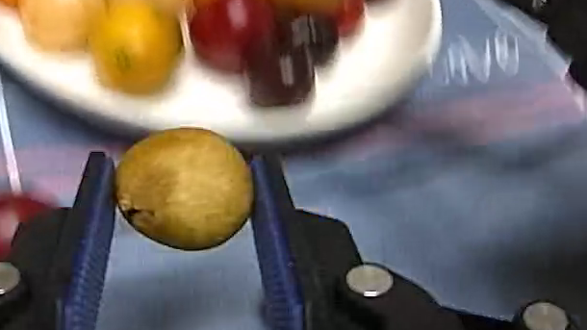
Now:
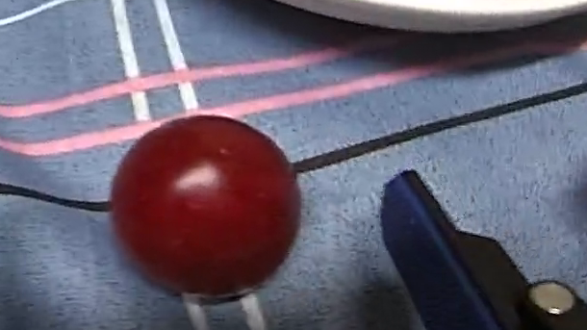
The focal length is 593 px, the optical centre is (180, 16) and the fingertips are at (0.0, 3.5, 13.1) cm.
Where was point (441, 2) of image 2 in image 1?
[210, 121]
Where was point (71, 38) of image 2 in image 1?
out of view
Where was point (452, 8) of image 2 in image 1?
[218, 126]
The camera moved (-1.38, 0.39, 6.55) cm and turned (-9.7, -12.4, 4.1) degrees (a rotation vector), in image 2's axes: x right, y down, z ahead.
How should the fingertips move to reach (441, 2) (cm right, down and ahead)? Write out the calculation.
In image 1: (210, 121)
Lens distortion: too large to triangulate
Estimated depth ≈ 13.4 cm
Right of the camera ≈ 6.3 cm
Down from the camera ≈ -0.3 cm
Offset = (right, down, depth) − fingertips = (6.3, -0.3, 13.4) − (0.0, 3.5, 13.1) = (6.3, -3.8, 0.3) cm
Would the fingertips close on that exact spot? no
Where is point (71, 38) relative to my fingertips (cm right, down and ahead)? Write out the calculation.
In image 1: out of view, so can't triangulate
Estimated depth ≈ 17.9 cm
Right of the camera = (x − centre x) × depth ÷ focal length = (71 − 180) × 17.9 ÷ 593 = -3.3 cm
Down from the camera = (y − centre y) × depth ÷ focal length = (38 − 16) × 17.9 ÷ 593 = 0.7 cm
Offset = (right, down, depth) − fingertips = (-3.3, 0.7, 17.9) − (0.0, 3.5, 13.1) = (-3.3, -2.8, 4.8) cm
Would the fingertips close on that exact spot? no
